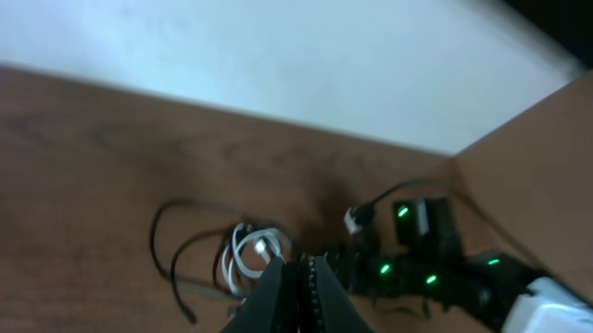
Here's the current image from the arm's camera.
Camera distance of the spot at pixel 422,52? roughly 57.0 cm
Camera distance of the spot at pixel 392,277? roughly 38.7 cm
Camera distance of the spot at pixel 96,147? roughly 43.7 cm
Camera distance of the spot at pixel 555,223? roughly 75.5 cm
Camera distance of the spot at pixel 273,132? roughly 63.8 cm
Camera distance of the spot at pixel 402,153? roughly 86.2 cm
